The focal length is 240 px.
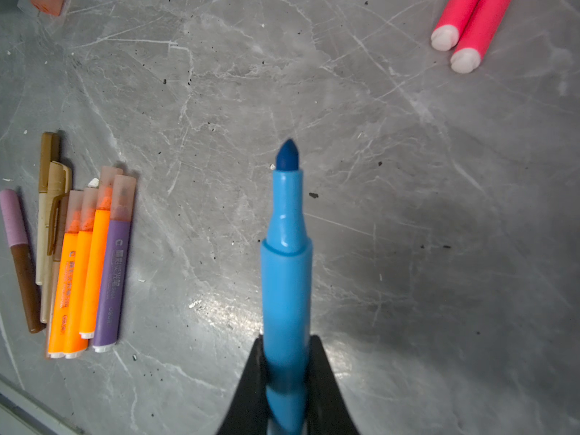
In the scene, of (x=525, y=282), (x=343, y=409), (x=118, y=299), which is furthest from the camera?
(x=118, y=299)

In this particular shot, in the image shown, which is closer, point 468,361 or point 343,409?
point 343,409

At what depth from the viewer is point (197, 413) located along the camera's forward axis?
17.9 centimetres

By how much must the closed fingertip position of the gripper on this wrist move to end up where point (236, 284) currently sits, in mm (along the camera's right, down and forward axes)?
(-36, -2, 83)

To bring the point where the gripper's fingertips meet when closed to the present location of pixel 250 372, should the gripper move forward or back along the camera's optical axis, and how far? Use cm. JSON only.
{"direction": "back", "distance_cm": 2.7}

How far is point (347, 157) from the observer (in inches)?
6.47

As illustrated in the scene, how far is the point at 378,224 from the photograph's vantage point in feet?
0.51

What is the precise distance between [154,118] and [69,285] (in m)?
0.15

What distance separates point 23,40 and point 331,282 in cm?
41.5

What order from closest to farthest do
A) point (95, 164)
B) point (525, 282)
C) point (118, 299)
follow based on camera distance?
point (525, 282), point (118, 299), point (95, 164)

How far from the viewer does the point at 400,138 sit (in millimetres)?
157

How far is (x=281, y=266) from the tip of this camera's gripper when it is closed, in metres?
0.05

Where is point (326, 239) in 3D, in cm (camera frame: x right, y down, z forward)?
(2.5, 1.4, 16.4)

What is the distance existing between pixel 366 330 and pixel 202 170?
159 mm

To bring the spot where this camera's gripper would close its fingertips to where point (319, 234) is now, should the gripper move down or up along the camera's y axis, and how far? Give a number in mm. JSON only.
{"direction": "up", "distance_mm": 37}

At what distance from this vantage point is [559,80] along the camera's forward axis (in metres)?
0.14

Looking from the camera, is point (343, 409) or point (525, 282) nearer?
point (343, 409)

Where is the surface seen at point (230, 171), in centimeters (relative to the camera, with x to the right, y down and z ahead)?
(-4.6, -3.4, 18.6)

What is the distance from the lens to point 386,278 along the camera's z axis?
153 mm

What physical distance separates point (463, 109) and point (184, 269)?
0.22 metres

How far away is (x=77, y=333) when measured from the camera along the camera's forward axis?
198 mm

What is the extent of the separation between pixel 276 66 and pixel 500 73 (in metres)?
0.14

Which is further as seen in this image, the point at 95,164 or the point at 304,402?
the point at 95,164

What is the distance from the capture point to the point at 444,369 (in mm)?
142

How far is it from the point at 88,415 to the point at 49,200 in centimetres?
17.8

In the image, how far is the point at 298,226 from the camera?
61 mm

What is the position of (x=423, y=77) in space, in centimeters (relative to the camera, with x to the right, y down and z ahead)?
(8.6, -8.5, 15.6)
